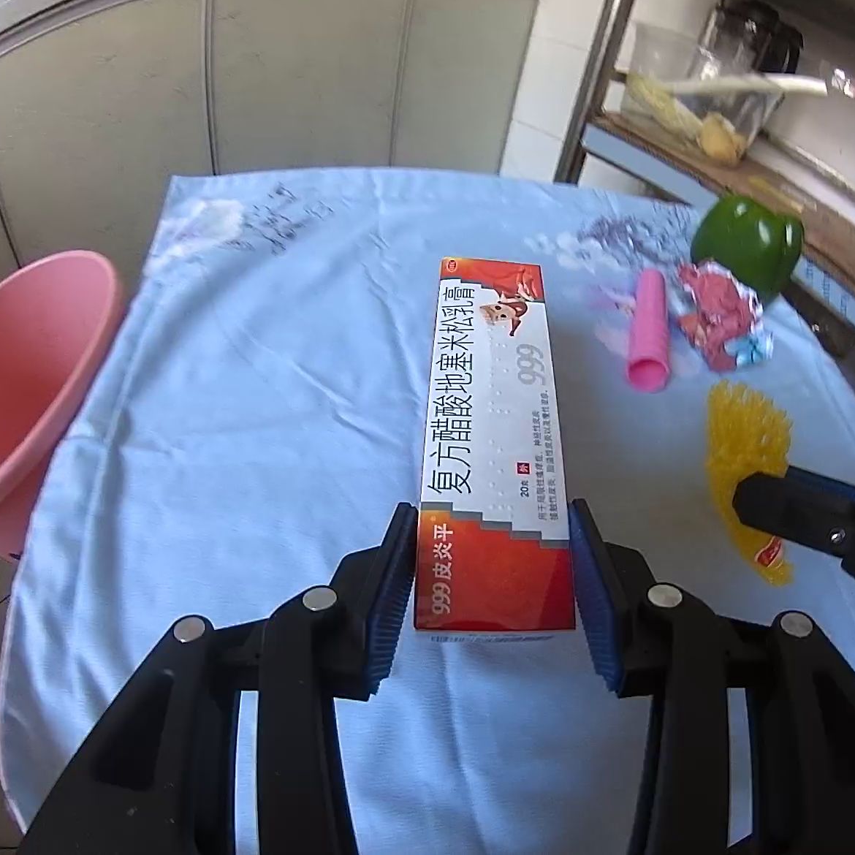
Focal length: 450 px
how wide the long red-and-white medicine carton is?
A: 2.3cm B: 1.3cm C: 3.9cm
Answer: C
Which one is more distant from the lens: the long red-and-white medicine carton or the blue tablecloth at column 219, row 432?
A: the blue tablecloth B: the long red-and-white medicine carton
Answer: A
how far between the blue tablecloth and the long red-and-white medicine carton at column 493, row 432
A: 12.9cm B: 23.5cm C: 43.1cm
Answer: A
